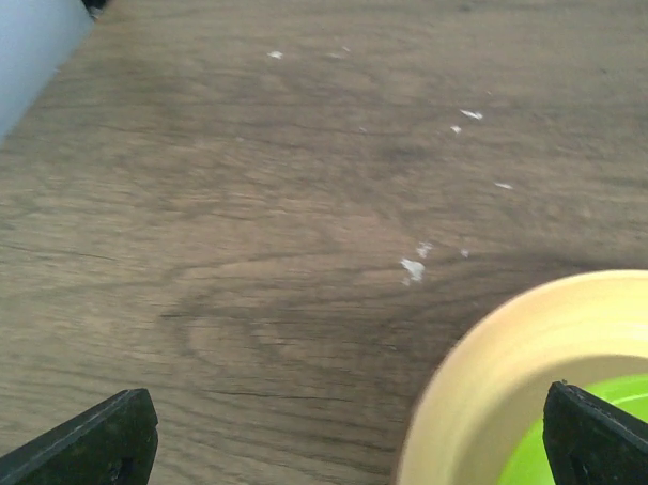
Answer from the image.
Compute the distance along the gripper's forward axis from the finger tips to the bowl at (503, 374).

6.1 cm

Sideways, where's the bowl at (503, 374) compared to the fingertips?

right: 6.2 cm

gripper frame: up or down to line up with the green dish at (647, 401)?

down

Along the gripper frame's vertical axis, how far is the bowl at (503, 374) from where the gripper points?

down: 4.0 cm

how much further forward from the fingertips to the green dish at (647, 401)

5.0 cm

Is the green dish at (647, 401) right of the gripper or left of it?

right

